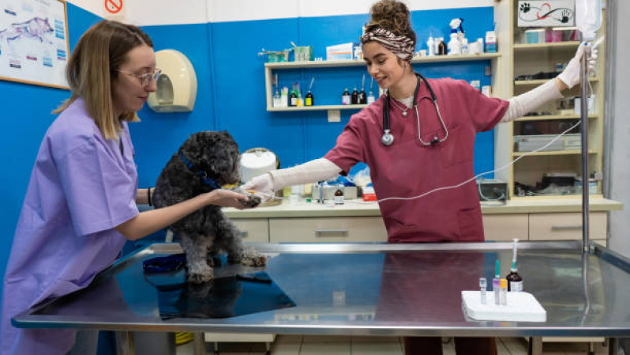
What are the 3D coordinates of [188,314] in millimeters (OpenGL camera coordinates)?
(-328, -354, -1073)

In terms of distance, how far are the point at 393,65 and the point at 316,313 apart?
3.17ft

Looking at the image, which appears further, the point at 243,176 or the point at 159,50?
the point at 159,50

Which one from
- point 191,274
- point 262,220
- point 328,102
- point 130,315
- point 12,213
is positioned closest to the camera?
point 130,315

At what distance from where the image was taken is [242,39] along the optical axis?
131 inches

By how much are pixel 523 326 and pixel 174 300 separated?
2.97 ft

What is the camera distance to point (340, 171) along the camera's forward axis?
5.31 feet

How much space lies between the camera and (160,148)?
136 inches

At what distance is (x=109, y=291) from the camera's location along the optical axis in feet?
4.19

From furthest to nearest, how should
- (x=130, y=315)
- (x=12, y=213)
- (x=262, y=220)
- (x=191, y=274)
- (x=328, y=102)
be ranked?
1. (x=328, y=102)
2. (x=262, y=220)
3. (x=12, y=213)
4. (x=191, y=274)
5. (x=130, y=315)

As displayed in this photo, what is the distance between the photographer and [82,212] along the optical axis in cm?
110

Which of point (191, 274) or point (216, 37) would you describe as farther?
point (216, 37)

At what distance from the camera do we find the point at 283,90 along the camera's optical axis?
3.21 meters

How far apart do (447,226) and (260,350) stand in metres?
1.74

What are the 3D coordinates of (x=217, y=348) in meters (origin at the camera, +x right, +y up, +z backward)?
(-0.64, -1.12, -2.72)

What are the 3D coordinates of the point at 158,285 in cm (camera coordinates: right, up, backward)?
(-49, -34, -130)

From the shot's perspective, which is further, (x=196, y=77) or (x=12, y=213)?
(x=196, y=77)

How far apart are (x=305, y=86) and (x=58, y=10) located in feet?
5.59

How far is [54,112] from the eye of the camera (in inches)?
48.4

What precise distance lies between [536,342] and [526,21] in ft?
7.44

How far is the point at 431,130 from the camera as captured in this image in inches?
63.0

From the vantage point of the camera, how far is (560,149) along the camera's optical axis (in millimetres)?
2865

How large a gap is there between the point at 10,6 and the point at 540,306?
8.70 feet
